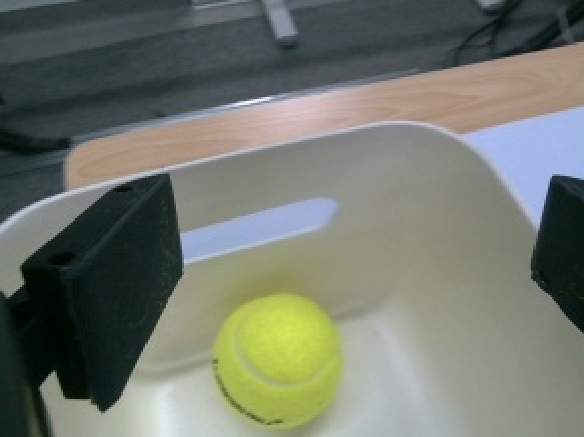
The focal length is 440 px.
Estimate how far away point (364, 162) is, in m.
0.181
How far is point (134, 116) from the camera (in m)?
1.284
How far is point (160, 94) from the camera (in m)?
1.337
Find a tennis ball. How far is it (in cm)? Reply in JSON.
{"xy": [277, 348], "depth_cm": 21.3}
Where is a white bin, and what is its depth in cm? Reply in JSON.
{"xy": [481, 395], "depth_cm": 21.4}
